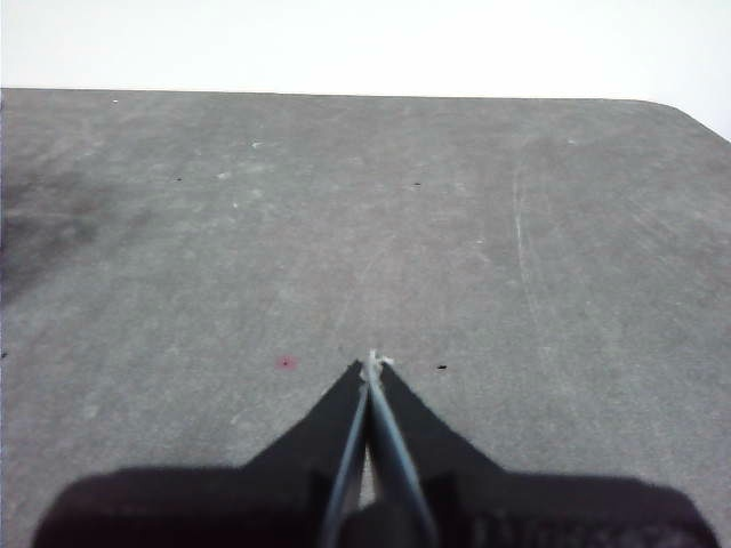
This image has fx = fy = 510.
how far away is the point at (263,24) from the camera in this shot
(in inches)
26.5
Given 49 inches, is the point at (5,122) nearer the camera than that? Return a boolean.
true
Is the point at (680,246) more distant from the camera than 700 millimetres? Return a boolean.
false
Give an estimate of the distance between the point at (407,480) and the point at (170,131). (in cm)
59.3
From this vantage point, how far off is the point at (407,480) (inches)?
3.2
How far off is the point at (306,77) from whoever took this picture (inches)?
28.1
